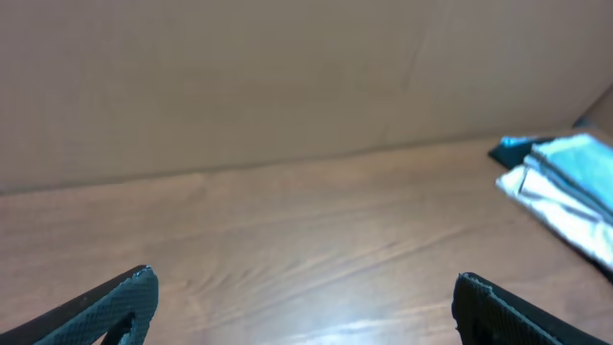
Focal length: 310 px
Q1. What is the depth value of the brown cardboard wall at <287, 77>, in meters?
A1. Maybe 0.557 m.

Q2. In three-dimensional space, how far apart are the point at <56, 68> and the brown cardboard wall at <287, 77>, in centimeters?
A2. 35.2 cm

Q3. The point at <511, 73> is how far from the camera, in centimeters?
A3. Depth: 69.5 cm.

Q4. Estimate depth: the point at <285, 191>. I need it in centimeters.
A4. Depth: 65.2 cm.

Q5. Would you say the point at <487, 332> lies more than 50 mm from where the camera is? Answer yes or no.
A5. yes

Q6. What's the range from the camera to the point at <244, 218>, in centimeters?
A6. The camera is 59.5 cm from the point at <244, 218>.

